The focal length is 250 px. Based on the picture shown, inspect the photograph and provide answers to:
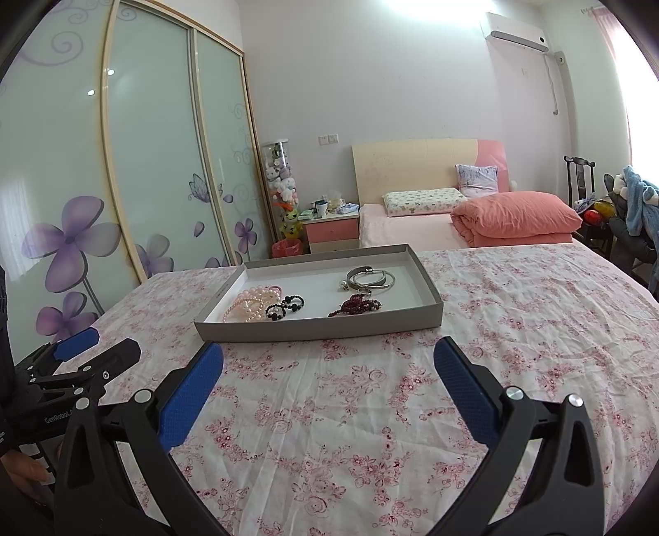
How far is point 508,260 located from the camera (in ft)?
1.300

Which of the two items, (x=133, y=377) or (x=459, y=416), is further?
(x=133, y=377)

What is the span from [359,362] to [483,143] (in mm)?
2445

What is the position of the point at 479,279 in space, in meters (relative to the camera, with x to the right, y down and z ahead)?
(0.243, 0.019, 0.360)

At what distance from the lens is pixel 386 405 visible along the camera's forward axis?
7.85 inches

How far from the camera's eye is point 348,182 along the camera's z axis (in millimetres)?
2243

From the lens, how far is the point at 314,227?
6.871 ft

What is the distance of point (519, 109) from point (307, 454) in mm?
2979

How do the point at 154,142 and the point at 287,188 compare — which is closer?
the point at 154,142

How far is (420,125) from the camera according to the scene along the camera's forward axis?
1.925m

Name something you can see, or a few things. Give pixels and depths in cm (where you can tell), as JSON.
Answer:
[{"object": "shallow grey box", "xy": [321, 330], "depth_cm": 29.2}, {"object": "black bead bracelet", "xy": [290, 304]}, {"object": "dark red bead strand", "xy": [356, 307]}]

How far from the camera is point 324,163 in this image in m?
2.193

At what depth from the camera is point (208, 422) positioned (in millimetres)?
198

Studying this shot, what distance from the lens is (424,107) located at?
1844mm

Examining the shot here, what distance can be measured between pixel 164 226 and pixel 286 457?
1305 millimetres

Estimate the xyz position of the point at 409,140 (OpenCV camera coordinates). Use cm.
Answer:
(70.7, -111.5, 195.5)

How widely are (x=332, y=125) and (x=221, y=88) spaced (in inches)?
40.64

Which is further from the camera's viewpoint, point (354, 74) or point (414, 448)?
point (354, 74)
